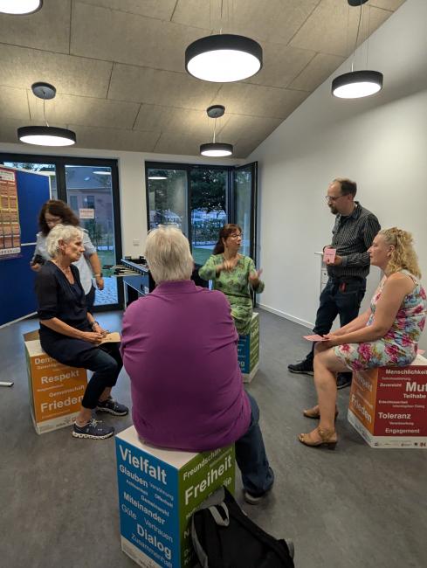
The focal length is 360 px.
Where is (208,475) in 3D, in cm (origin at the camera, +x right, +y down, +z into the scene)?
(-2, 73, 137)

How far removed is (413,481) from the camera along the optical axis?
189 centimetres

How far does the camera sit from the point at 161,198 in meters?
5.66

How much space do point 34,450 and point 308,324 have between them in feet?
11.0

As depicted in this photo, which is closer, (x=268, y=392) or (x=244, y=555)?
(x=244, y=555)

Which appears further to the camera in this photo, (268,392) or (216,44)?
(268,392)

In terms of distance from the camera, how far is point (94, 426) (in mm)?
2314

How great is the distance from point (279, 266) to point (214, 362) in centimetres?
401

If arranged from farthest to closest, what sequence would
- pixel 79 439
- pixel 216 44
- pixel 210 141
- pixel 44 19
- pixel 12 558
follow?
pixel 210 141 → pixel 44 19 → pixel 79 439 → pixel 216 44 → pixel 12 558

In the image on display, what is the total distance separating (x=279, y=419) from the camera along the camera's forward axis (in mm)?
2482

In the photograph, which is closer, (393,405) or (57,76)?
(393,405)

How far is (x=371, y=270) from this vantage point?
140 inches

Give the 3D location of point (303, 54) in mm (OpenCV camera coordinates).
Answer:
(888, -2264, 3557)

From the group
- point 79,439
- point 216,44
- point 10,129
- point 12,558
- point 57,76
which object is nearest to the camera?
point 12,558

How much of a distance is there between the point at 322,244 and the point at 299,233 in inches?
18.6

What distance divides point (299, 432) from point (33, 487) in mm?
1563

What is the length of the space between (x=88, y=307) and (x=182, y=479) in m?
2.15

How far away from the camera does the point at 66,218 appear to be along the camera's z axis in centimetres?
289

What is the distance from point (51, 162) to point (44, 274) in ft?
11.5

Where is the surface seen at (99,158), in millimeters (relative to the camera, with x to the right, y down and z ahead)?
(-1628, -1783, 5125)

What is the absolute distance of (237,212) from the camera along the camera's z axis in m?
6.07

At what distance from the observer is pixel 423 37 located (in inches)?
114

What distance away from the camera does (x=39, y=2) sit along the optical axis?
1750 millimetres
